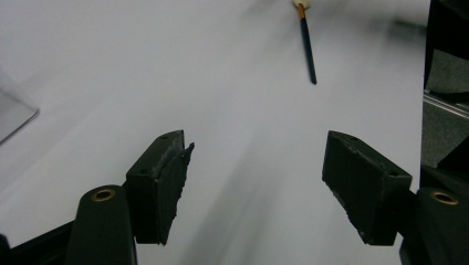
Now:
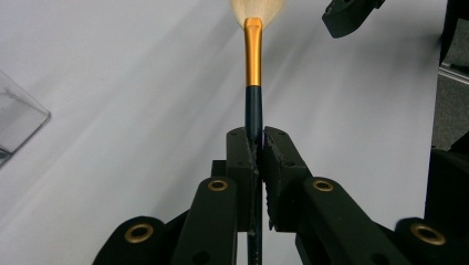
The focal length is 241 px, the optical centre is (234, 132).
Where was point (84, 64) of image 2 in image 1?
[79, 64]
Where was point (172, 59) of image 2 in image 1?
[168, 63]
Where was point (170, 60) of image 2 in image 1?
[167, 64]
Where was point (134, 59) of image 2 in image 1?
[130, 61]
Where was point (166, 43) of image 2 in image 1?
[163, 48]
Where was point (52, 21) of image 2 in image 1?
[49, 21]
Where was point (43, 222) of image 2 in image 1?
[20, 222]
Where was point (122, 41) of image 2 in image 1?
[119, 44]
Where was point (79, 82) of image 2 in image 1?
[72, 80]
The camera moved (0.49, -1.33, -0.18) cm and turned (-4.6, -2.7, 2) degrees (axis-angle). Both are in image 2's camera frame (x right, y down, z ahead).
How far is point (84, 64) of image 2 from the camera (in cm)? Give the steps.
Match in image 1: (79, 64)
Lens distortion: small
Corrected for the turn = (79, 64) rotated by (4.6, 2.7, -2) degrees = (88, 50)
Shift in y = 50 − 64 = -14 px
Pixels from centre = 50 − 132 = -82 px
Depth = (focal length × move down − pixels from centre × move ahead) ÷ shift = (241 × (-1.33) − (-82) × (-0.18)) ÷ (-14) = (-320.53 − 14.76) ÷ (-14) = -335.29 ÷ (-14) = 23.9 cm
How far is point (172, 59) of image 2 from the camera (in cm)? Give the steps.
Match in image 1: (168, 63)
Lens distortion: small
Corrected for the turn = (168, 63) rotated by (4.6, 2.7, -2) degrees = (176, 45)
Shift in y = 45 − 59 = -14 px
Pixels from centre = 45 − 132 = -87 px
Depth = (focal length × move down − pixels from centre × move ahead) ÷ shift = (241 × (-1.33) − (-87) × (-0.18)) ÷ (-14) = (-320.53 − 15.66) ÷ (-14) = -336.19 ÷ (-14) = 24.0 cm
